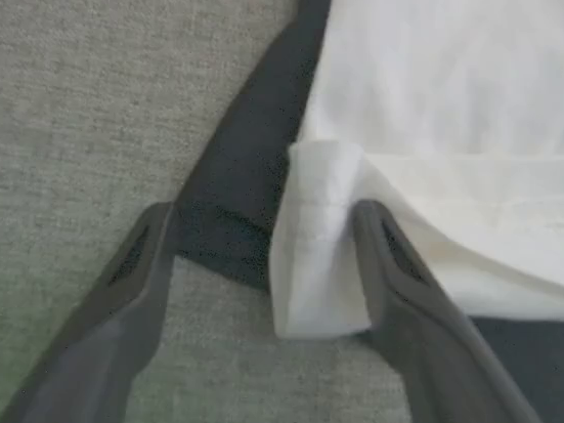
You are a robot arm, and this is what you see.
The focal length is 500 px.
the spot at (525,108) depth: 16.3 cm
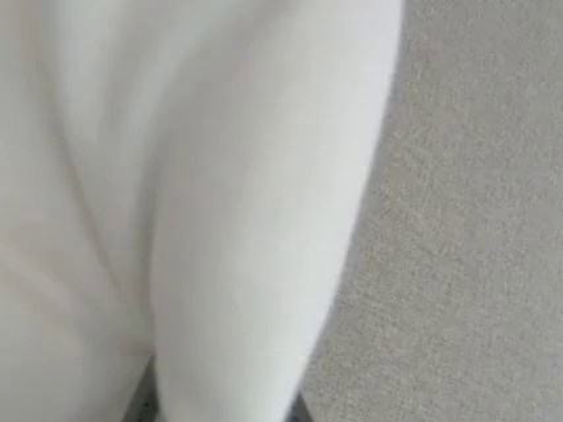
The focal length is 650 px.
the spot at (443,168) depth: 24.7 cm
